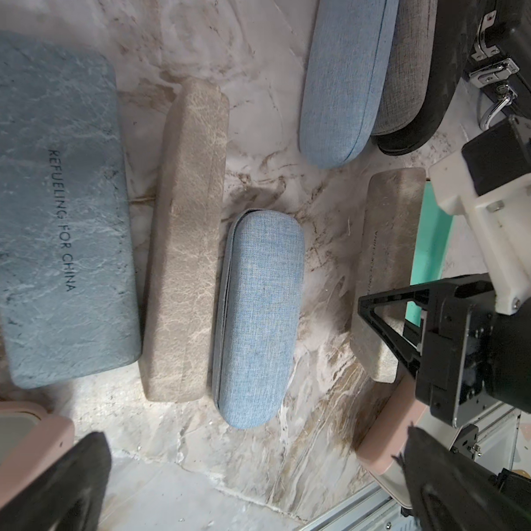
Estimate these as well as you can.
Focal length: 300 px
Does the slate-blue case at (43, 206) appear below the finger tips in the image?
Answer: No.
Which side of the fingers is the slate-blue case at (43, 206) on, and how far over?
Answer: 10.6 cm to the left.
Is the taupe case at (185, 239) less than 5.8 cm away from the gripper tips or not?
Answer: No.
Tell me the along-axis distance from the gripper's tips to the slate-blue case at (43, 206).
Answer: The slate-blue case at (43, 206): 8.5 cm.
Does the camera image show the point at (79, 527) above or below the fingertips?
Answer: The point at (79, 527) appears below the fingertips in the camera image.
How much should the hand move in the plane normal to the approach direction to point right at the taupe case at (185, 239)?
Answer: It's 3.6 cm to the left and 3.4 cm up in the gripper's frame.
